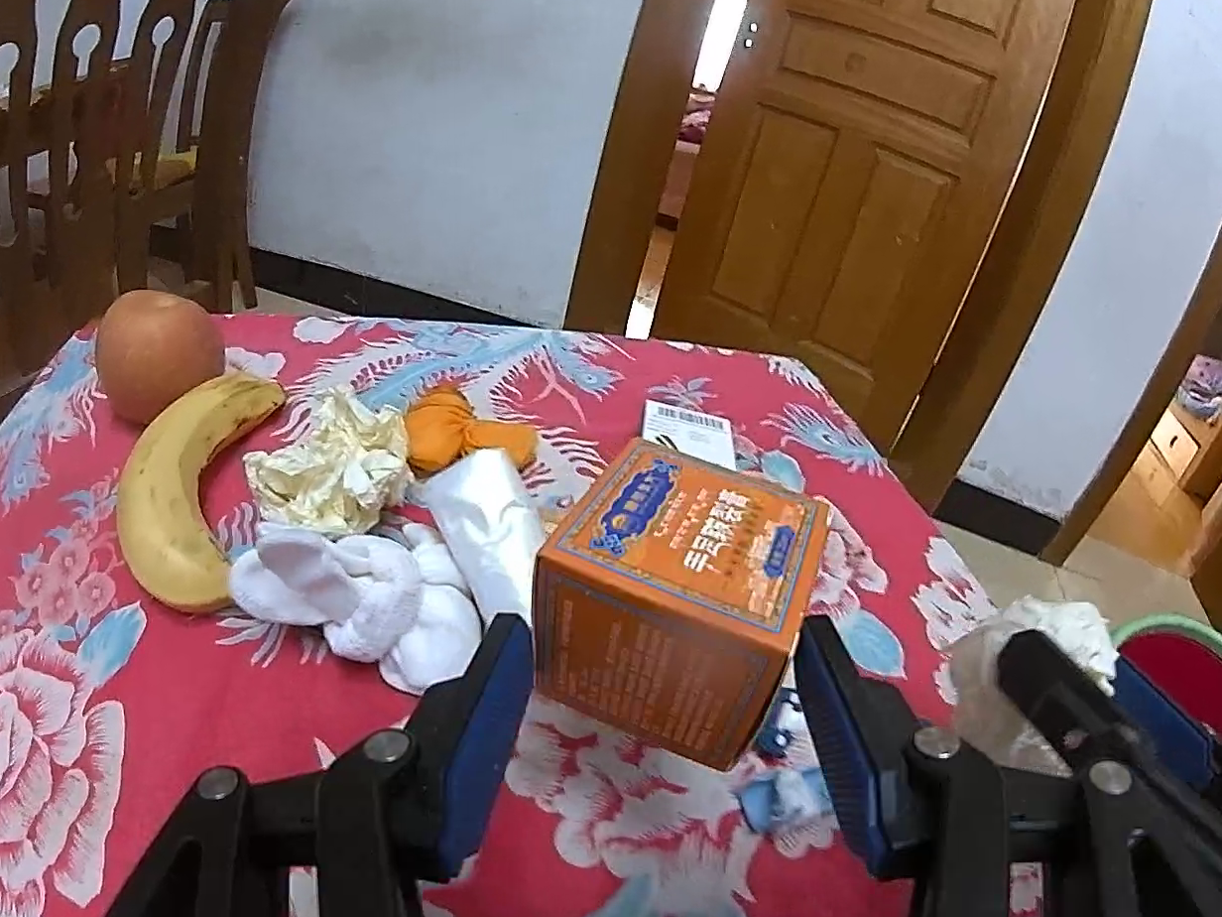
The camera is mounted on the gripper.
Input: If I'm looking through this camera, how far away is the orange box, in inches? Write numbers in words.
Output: Four inches
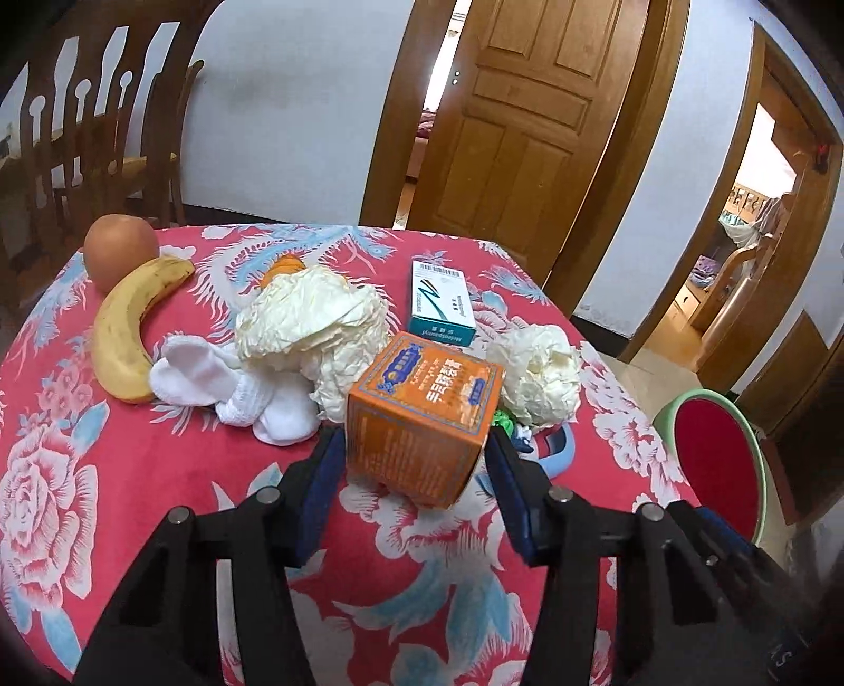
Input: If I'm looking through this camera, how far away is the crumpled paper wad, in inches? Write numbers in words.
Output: Four inches
